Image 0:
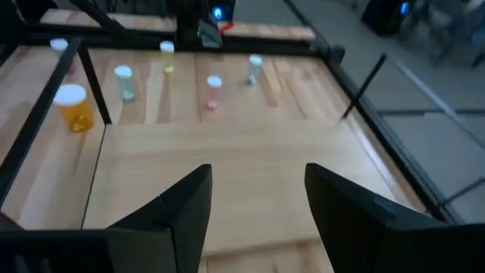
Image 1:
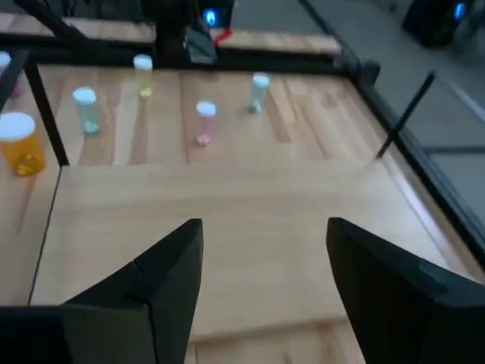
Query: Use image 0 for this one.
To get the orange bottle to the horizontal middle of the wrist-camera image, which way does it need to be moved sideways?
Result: right
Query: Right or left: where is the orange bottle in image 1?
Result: left
